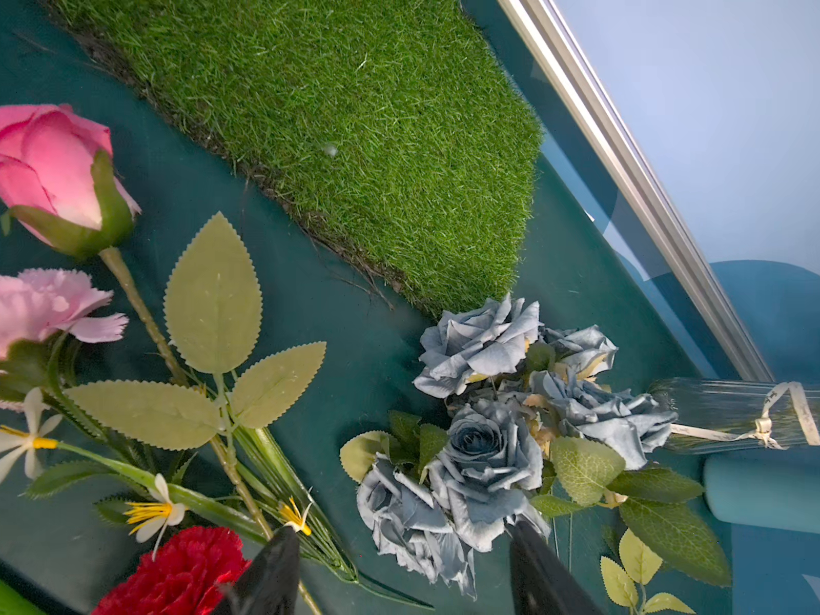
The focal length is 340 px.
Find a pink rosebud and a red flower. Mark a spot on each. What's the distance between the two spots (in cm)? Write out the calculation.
Pink rosebud: pixel (40, 165), depth ≈ 13.3 cm
Red flower: pixel (179, 575), depth ≈ 14.3 cm
Difference across the image ≈ 16.2 cm
Depth difference = 14.3 - 13.3 = 1.0 cm
Distance = √(difference across the image² + depth difference²) = √(16.2² + 1.0²) = 16.2 cm
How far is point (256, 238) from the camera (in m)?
0.220
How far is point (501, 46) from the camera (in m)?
0.379
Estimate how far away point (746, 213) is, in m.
0.432
